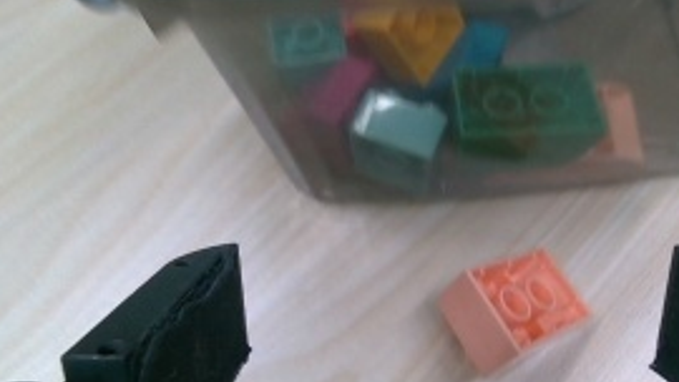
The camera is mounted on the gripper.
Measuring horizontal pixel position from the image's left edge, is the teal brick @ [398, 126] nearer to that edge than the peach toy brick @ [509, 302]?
Yes.

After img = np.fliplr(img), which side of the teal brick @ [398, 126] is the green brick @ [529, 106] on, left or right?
Left.

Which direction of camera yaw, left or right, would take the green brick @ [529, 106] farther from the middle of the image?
Left.

